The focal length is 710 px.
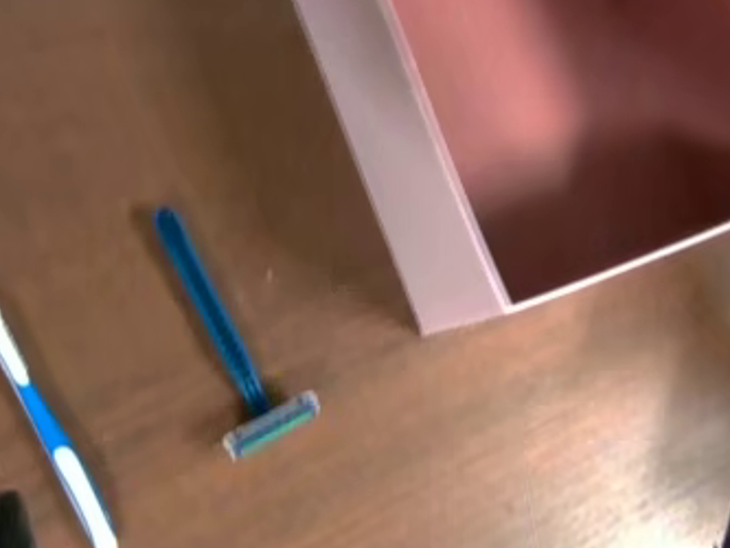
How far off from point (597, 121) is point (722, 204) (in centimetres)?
8.5

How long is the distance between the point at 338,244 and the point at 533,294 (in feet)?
0.347

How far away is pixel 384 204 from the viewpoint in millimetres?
342

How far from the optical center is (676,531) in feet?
1.208

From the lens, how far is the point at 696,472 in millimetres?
378

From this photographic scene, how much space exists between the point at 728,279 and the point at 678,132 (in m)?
0.090

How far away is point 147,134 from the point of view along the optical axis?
1.106 ft

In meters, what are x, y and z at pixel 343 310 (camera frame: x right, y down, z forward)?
(-0.010, 0.017, 0.345)

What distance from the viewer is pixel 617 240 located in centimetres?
38.9

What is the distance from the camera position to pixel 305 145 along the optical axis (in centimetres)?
35.6

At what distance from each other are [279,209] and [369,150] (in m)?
0.052

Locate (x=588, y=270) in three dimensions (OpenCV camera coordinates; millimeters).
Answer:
(120, -2, 380)

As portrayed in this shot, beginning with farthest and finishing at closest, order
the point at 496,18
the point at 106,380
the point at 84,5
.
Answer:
the point at 496,18 → the point at 84,5 → the point at 106,380

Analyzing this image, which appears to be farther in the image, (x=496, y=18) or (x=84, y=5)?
(x=496, y=18)

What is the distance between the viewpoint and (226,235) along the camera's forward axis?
13.30 inches

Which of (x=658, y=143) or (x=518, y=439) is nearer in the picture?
(x=518, y=439)

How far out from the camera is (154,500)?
308mm

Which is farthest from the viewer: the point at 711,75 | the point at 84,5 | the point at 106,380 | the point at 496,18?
the point at 496,18

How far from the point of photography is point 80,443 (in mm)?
305

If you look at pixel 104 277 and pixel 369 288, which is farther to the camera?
pixel 369 288

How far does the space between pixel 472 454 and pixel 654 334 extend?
0.126m

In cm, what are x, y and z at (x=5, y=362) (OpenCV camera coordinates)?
(-14.7, 3.6, 29.5)

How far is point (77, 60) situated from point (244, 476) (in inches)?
8.16
